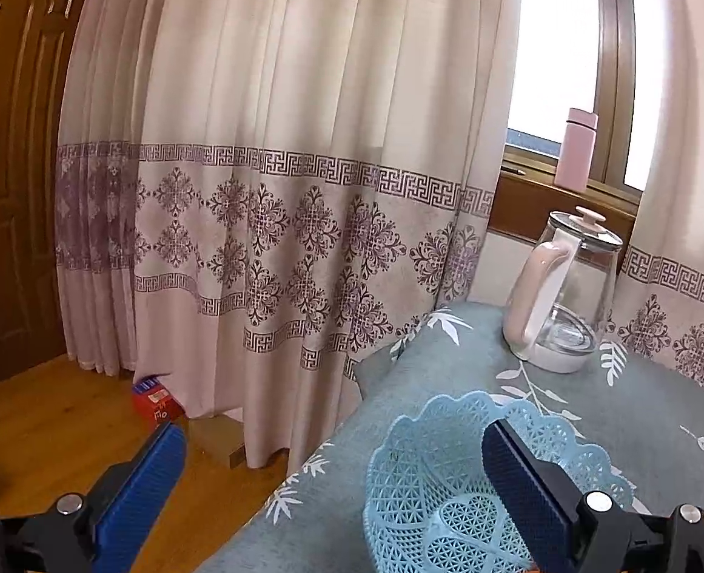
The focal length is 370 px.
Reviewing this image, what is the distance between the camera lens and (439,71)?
56.2 centimetres

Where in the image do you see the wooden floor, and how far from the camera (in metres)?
[31, 433], 0.873 metres

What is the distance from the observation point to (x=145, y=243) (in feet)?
3.209

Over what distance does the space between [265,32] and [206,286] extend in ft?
2.199

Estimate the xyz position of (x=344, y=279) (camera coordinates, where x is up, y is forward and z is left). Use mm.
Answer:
(14, 768, 15)

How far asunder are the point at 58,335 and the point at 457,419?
1.692 metres

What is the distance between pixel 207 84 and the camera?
0.825 metres

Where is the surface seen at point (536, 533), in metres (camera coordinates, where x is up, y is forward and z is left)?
(-0.058, 0.067, -0.046)

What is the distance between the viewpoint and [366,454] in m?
0.267

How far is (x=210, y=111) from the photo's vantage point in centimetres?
78.0

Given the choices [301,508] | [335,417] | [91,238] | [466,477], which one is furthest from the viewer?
[91,238]

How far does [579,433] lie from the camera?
12.39 inches

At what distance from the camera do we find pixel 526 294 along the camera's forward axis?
38.6cm

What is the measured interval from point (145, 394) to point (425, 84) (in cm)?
122.0

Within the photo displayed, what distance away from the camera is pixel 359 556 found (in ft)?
0.602

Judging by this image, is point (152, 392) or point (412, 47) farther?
point (152, 392)

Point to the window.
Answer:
(555, 44)

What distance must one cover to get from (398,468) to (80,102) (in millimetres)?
1360

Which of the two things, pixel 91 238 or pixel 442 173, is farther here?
pixel 91 238
